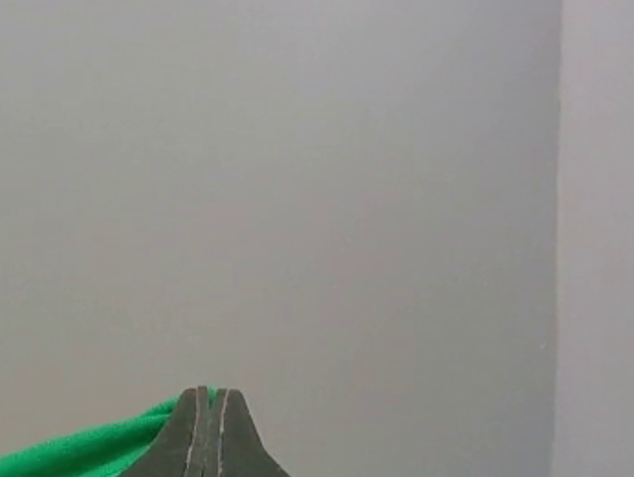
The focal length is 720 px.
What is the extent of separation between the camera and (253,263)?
673 mm

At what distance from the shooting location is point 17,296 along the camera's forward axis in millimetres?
649

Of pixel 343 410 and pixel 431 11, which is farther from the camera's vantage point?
pixel 343 410

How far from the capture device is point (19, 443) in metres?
0.701

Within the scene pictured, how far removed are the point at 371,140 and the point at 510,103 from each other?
12.5 centimetres

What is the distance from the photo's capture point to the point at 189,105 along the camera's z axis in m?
0.616

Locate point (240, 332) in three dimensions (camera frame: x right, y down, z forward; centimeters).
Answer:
(-7.5, 9.2, 69.5)

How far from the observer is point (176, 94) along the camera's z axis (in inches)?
24.08

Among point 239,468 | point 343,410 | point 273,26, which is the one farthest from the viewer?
point 343,410

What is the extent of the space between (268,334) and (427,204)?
0.195m

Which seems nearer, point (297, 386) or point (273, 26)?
point (273, 26)

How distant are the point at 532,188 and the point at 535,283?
0.098 metres

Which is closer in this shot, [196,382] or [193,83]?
[193,83]

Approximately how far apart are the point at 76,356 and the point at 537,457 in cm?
51.2

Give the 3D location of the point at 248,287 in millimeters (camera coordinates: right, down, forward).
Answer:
(-66, 47, 681)

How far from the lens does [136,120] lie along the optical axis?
0.613 meters

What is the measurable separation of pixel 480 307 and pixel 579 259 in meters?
0.102

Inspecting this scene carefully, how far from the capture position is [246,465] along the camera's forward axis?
0.098m

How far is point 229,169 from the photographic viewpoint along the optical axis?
0.640 metres

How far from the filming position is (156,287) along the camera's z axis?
0.667m

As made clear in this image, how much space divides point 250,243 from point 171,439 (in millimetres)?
559

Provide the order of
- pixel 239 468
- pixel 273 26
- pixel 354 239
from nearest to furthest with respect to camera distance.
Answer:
pixel 239 468 → pixel 273 26 → pixel 354 239

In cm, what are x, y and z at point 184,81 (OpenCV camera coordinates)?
(-11.2, -13.0, 60.8)
